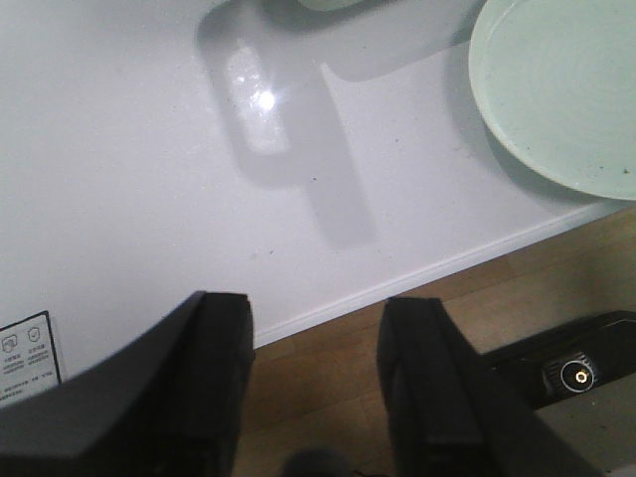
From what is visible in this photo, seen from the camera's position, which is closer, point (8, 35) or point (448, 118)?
point (448, 118)

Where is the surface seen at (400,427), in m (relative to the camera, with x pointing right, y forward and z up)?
(0.014, 0.087, -0.037)

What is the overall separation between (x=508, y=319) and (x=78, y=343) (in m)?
0.894

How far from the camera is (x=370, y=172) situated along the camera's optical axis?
33.9 centimetres

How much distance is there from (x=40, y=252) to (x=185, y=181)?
124 mm

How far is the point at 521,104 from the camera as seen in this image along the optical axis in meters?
0.322

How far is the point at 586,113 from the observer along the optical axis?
1.028ft

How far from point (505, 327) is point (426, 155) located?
0.809m

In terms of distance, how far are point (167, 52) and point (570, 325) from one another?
37.13 inches

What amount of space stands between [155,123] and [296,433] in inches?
34.73

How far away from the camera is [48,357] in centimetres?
35.2

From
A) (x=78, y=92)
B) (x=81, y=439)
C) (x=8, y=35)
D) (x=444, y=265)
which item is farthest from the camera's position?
(x=8, y=35)

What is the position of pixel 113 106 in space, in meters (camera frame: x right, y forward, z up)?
(-0.163, 0.391, 0.087)

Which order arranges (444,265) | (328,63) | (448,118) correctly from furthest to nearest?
(328,63), (448,118), (444,265)

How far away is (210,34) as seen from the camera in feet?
1.282

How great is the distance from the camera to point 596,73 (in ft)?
1.047

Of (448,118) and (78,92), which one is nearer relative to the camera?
(448,118)

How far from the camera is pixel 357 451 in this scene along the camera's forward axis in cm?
103.6

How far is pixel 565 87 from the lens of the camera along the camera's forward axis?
1.050ft

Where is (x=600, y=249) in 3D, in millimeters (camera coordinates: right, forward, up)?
(585, 1020, -70)

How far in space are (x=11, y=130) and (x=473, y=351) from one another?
430mm

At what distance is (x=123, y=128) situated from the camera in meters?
0.385

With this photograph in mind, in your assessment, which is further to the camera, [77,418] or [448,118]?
[448,118]
